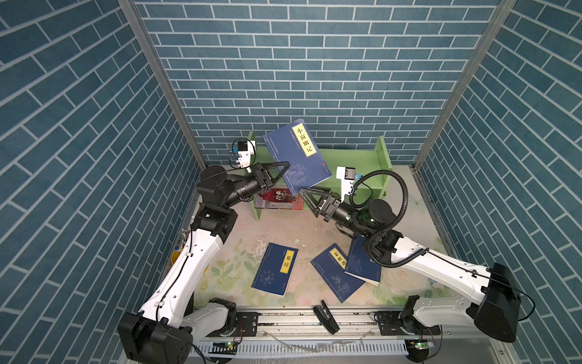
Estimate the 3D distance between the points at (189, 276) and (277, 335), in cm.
46.5
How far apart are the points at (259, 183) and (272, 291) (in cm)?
47.1
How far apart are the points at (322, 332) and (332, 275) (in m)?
0.190
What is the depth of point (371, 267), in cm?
84.5
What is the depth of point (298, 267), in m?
0.891
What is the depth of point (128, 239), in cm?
72.9
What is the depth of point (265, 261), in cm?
89.3
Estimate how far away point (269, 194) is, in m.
0.951
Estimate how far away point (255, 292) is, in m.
0.825
